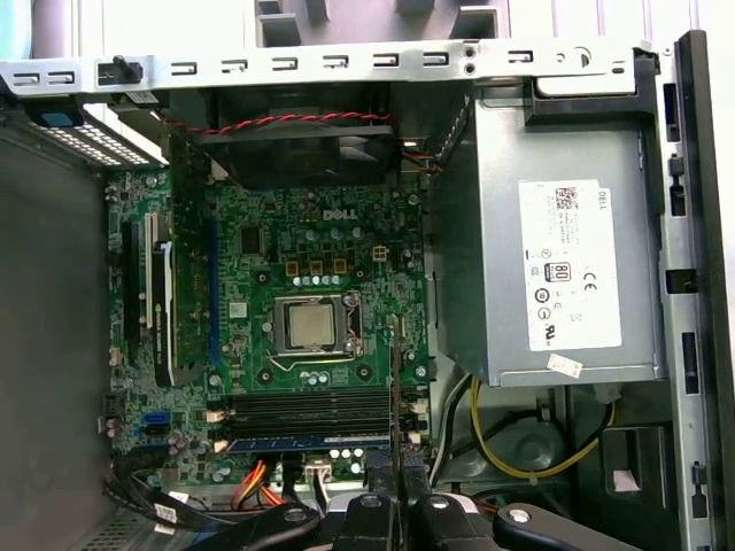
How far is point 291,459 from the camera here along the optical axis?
1.073ft

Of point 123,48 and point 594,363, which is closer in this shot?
point 594,363

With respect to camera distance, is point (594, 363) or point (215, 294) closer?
point (594, 363)

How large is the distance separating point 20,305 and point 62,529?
14.8cm

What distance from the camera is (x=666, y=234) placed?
20.0 cm

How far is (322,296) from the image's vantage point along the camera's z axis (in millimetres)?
344

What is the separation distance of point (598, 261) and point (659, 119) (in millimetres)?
68

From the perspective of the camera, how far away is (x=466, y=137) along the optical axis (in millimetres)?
230

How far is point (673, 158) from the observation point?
0.657 ft

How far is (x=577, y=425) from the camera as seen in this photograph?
0.333 metres

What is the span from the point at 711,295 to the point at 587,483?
0.182 meters

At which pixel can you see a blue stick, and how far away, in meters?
(308, 442), 0.323 meters

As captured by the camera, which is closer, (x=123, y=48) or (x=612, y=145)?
(x=612, y=145)

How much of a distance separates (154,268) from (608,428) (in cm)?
26.4

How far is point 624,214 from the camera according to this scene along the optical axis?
0.687 feet

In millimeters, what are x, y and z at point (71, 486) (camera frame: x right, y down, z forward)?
(-195, 137, 300)

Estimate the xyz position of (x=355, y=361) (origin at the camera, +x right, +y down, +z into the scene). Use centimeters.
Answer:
(-0.7, 6.1, 34.6)

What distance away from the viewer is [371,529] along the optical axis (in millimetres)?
94
